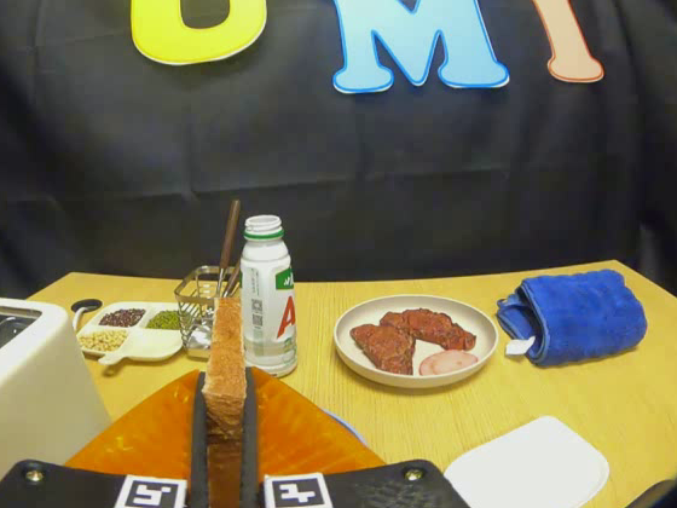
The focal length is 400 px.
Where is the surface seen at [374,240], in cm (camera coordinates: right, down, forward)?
(6.9, -2.9, 75.8)

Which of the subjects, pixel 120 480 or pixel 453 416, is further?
pixel 453 416

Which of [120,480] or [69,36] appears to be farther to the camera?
[69,36]

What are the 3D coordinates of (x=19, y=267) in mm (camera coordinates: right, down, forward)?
(-738, 59, 715)

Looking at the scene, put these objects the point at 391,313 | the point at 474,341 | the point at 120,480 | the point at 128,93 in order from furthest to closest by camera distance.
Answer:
the point at 128,93
the point at 391,313
the point at 474,341
the point at 120,480

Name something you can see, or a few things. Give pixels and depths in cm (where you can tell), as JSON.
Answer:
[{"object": "flat white tray", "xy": [526, 477]}, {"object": "folded blue towel", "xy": [573, 316]}, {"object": "green cap", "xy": [266, 230], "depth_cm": 38.3}, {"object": "orange plate", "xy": [142, 443], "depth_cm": 8.5}, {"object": "small wire holder", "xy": [203, 310]}, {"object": "wooden table", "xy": [655, 394]}]

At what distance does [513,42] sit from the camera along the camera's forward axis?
25.92 inches

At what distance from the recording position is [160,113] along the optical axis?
0.639 meters

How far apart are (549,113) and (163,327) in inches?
33.45

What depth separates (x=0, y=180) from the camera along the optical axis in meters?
0.633

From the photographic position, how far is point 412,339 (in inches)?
18.60

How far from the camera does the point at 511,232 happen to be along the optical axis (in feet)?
2.540

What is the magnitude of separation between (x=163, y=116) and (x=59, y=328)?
57.4 centimetres

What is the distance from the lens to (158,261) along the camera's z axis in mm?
731

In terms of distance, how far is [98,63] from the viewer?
1.931 feet

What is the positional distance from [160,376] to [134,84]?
0.609 meters

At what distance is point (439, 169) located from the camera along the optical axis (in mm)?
725

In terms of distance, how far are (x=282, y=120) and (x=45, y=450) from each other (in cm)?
66.7
